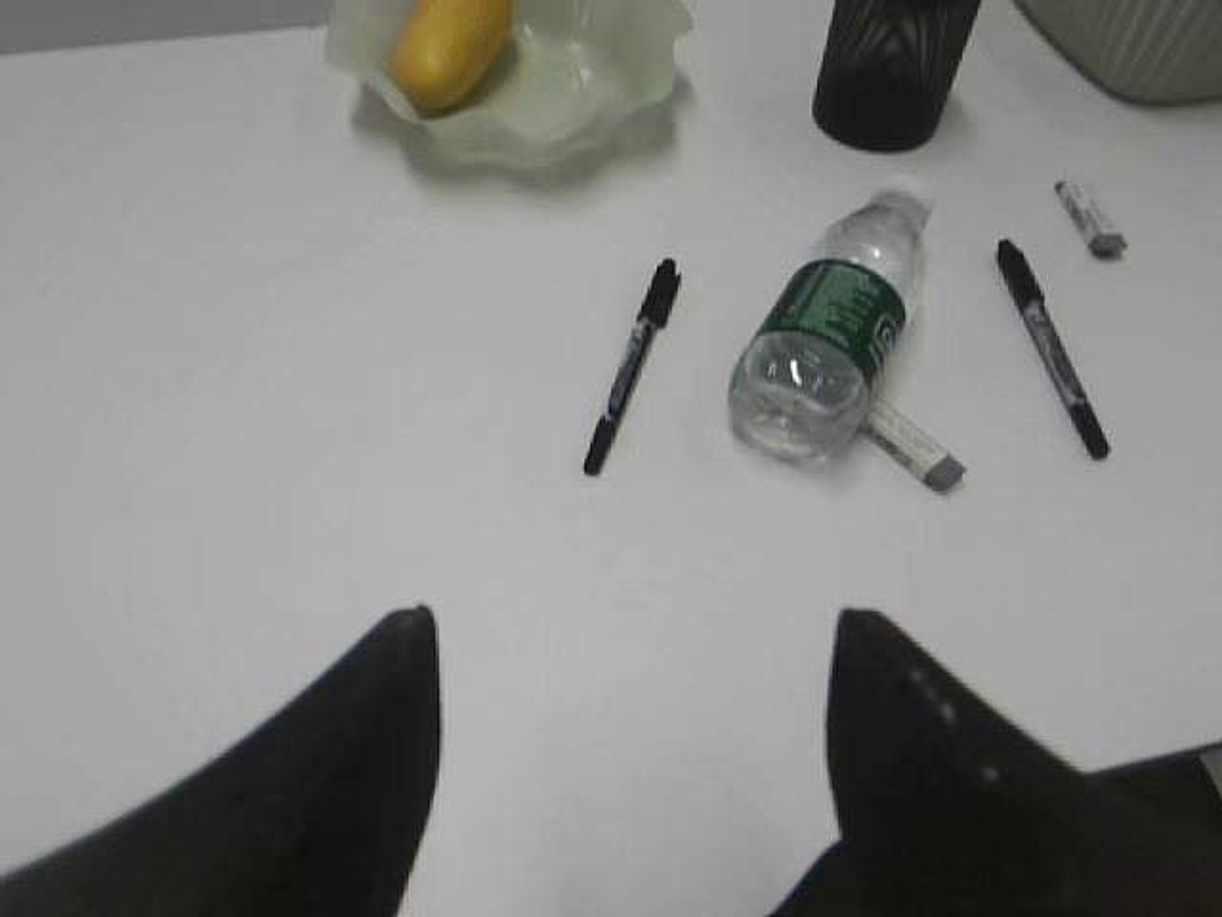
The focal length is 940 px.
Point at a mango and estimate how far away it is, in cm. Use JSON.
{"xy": [451, 39], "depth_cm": 55.1}
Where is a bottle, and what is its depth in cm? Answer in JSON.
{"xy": [808, 373], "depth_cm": 40.0}
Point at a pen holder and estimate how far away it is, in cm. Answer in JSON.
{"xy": [892, 52], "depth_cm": 52.3}
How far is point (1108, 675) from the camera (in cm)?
37.4
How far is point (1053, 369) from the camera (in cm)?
46.3
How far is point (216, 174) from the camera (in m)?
0.55
